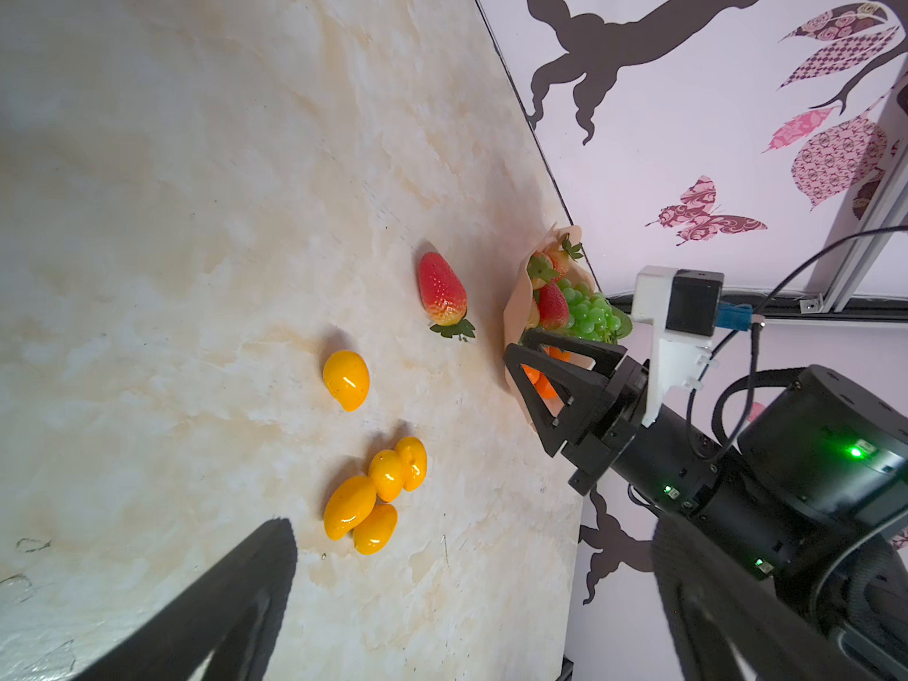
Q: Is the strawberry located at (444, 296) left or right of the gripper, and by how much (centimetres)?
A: left by 1.9
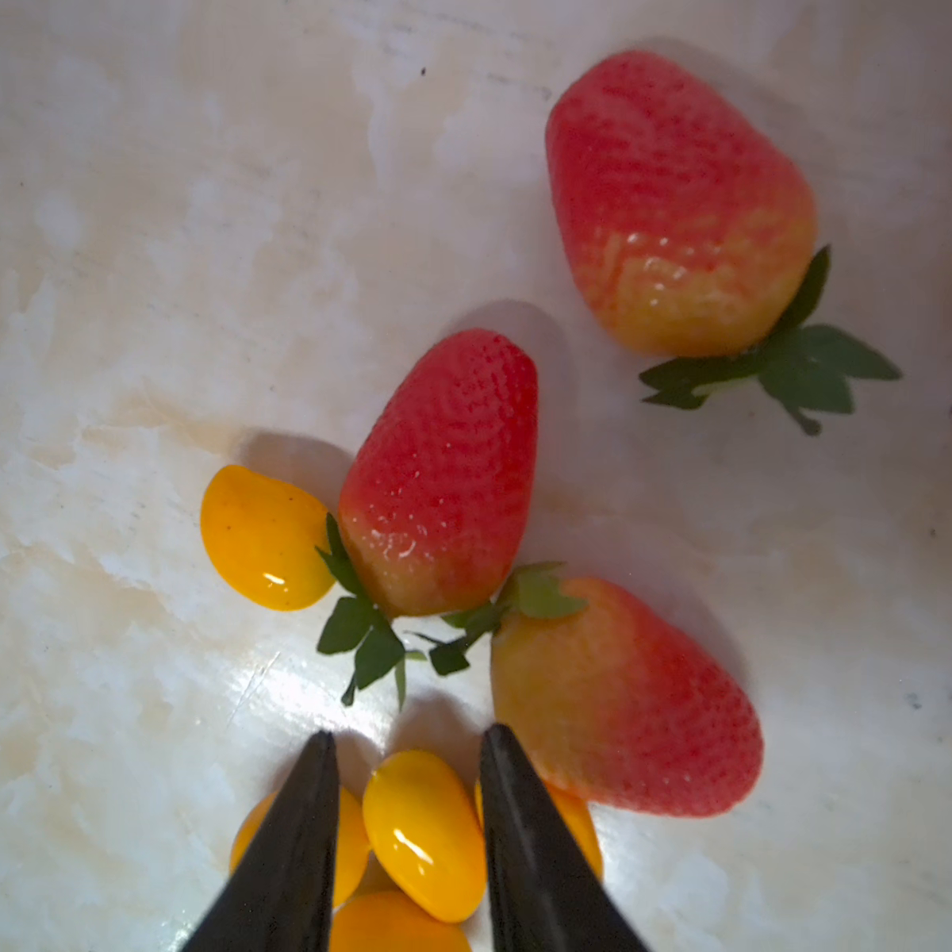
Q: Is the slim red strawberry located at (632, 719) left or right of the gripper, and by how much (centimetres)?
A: right by 4.2
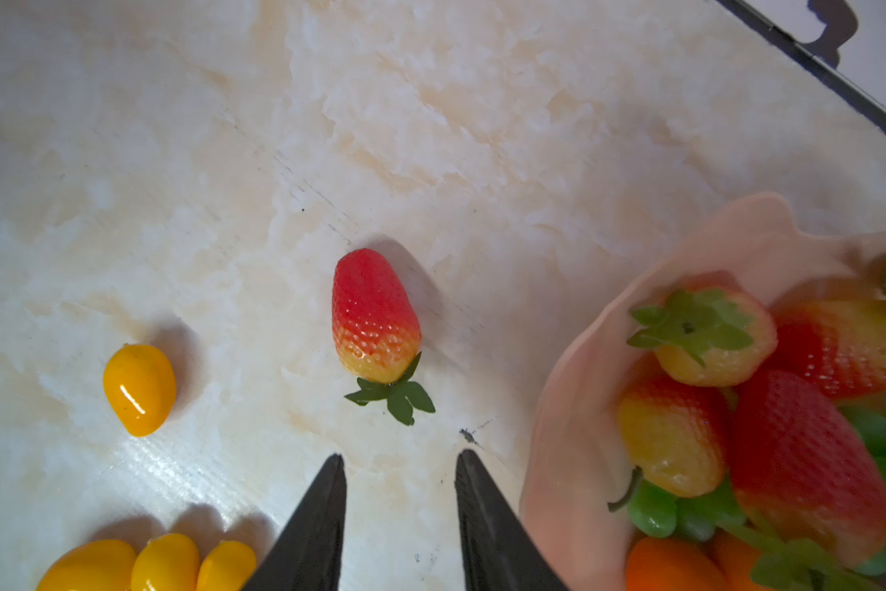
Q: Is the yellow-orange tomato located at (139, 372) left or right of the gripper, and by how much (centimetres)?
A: left by 11.9
